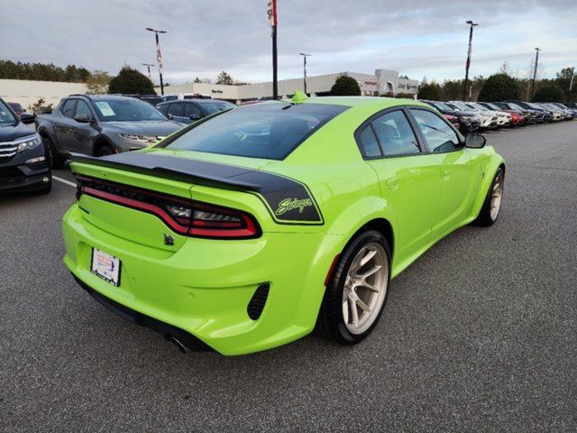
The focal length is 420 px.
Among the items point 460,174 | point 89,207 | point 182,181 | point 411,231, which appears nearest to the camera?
point 182,181

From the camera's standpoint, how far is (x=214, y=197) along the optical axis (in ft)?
6.08

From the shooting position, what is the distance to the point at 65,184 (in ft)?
23.8

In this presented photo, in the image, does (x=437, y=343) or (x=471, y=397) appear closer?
(x=471, y=397)

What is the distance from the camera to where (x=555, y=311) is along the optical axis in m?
2.96

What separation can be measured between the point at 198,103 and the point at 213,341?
9.96 meters

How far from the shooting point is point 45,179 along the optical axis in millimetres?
5973

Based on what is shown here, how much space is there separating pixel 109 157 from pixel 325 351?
1.75 metres

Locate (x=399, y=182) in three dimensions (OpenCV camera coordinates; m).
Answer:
(0.75, -0.23, 2.79)

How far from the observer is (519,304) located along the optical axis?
3.07 meters

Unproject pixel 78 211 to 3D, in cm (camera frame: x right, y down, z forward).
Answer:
(-134, -3, 266)

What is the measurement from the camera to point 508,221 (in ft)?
16.9

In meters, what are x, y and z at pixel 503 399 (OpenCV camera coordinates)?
(1.09, 0.92, 2.11)

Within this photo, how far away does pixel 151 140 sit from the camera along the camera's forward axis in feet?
22.4

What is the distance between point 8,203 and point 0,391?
4792 millimetres

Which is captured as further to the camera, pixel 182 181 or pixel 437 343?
pixel 437 343

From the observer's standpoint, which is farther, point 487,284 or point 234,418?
point 487,284

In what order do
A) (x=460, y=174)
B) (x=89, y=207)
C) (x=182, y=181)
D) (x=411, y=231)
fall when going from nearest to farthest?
(x=182, y=181) → (x=89, y=207) → (x=411, y=231) → (x=460, y=174)

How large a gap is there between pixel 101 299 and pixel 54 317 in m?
0.86

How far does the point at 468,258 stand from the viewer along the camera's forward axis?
13.0ft

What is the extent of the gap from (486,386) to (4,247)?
449cm

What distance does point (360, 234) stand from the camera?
95.4 inches

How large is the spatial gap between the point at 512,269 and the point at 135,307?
321cm
